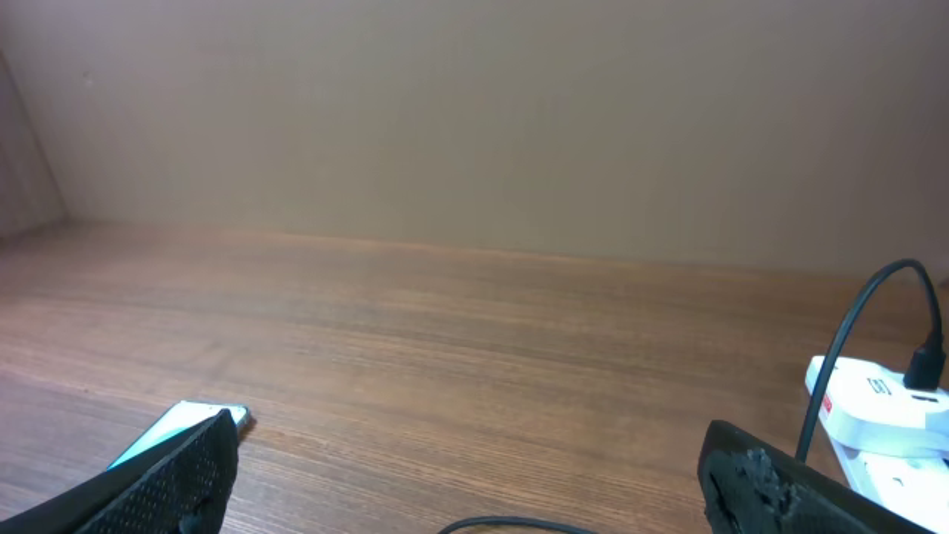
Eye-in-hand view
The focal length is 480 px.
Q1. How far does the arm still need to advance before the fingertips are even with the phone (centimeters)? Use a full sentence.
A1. Along the tool axis, the phone sits beyond the tool tip by 22.1 centimetres.

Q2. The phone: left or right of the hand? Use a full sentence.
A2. Relative to the gripper, the phone is on the left.

